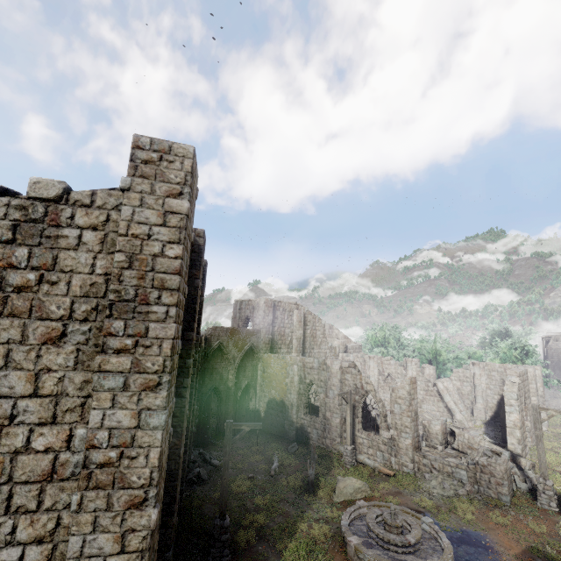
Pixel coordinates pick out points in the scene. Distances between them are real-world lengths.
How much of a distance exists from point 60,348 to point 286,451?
20.9 meters

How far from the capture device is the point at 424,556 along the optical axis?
1025cm

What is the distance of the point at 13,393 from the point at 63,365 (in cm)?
88

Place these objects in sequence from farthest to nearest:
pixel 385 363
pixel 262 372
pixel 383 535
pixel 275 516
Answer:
1. pixel 385 363
2. pixel 262 372
3. pixel 275 516
4. pixel 383 535

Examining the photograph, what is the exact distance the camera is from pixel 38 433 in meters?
5.13

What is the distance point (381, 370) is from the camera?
1366 inches

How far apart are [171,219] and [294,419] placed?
922 inches

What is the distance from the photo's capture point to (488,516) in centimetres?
1309

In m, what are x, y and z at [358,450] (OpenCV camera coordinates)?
(5.65, 12.36, 20.44)

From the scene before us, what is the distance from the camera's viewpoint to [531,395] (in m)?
24.4

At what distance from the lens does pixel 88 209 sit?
5.93 metres

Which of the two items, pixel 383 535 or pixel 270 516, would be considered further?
pixel 270 516

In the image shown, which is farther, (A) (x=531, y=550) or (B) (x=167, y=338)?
(A) (x=531, y=550)

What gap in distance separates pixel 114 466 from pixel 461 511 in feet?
52.7

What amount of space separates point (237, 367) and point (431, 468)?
55.5 feet

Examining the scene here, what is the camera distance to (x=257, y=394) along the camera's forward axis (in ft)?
94.6

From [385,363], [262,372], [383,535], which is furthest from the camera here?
[385,363]

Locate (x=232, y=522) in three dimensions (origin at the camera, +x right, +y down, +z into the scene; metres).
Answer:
(-2.19, 11.10, 12.84)

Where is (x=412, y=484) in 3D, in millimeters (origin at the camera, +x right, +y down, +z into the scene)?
(7371, 11387, 15672)

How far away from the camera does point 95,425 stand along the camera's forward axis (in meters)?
5.12

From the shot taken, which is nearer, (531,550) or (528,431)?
(531,550)

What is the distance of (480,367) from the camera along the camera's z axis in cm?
3145

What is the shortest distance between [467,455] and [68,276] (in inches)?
1031
